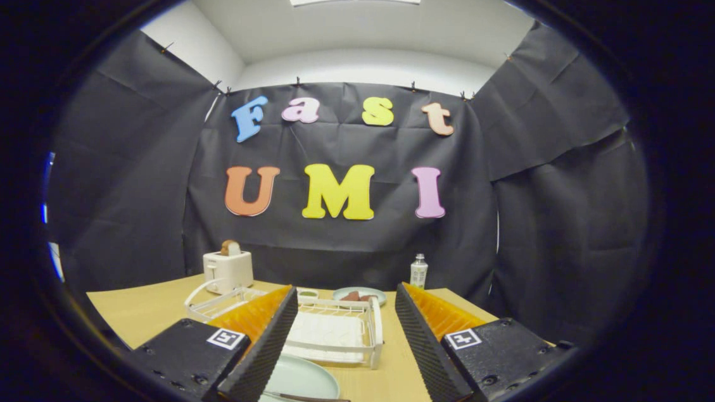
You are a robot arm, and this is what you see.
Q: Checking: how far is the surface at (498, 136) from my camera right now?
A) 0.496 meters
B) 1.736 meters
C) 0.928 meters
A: C) 0.928 meters
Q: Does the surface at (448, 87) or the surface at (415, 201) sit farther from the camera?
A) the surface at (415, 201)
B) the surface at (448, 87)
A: B) the surface at (448, 87)
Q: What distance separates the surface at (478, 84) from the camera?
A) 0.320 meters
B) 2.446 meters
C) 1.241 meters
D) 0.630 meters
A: C) 1.241 meters
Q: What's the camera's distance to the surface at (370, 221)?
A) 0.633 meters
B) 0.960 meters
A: B) 0.960 meters
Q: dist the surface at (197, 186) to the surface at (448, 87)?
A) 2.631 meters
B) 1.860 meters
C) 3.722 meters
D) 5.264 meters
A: B) 1.860 meters
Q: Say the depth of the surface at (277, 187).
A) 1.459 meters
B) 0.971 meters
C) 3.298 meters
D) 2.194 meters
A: B) 0.971 meters
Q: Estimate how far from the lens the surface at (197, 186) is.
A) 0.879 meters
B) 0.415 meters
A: A) 0.879 meters
